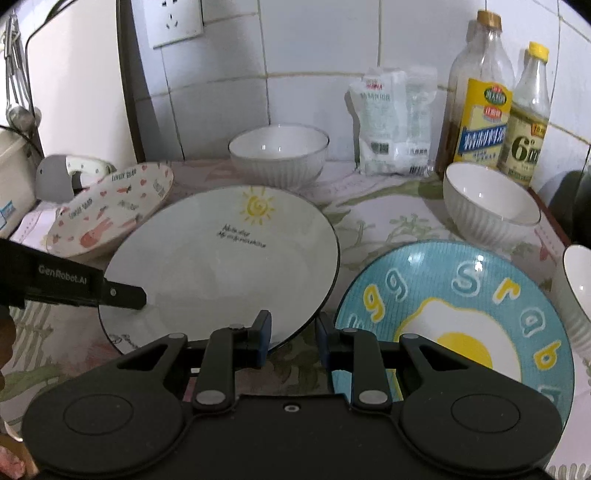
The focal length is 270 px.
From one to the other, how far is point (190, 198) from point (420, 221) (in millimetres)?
250

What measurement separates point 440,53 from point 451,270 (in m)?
0.291

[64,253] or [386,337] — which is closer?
[386,337]

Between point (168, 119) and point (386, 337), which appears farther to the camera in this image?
point (168, 119)

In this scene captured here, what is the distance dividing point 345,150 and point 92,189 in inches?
15.64

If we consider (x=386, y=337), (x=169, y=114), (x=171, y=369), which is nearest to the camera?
(x=171, y=369)

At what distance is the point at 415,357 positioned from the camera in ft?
0.240

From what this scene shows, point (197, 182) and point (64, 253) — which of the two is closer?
point (64, 253)

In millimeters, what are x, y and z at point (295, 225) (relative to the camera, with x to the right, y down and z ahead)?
(3, -26, 235)

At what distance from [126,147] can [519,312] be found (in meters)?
0.527

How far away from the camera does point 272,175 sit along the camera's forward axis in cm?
28.4

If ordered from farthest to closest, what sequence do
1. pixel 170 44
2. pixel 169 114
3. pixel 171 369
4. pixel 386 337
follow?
pixel 169 114 → pixel 170 44 → pixel 386 337 → pixel 171 369

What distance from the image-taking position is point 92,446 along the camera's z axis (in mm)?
33

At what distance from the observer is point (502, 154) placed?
297 mm

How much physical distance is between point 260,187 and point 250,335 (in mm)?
190

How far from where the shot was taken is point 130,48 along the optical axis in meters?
0.267

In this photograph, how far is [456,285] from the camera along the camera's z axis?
20.4 cm

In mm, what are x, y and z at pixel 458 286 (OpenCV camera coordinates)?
(142, 26, 203)

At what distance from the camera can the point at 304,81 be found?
31.8cm

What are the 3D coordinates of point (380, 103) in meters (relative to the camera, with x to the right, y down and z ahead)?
(0.109, -0.189, 0.291)

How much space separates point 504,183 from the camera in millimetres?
250

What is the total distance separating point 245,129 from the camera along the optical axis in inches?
14.88

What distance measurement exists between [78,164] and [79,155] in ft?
0.089
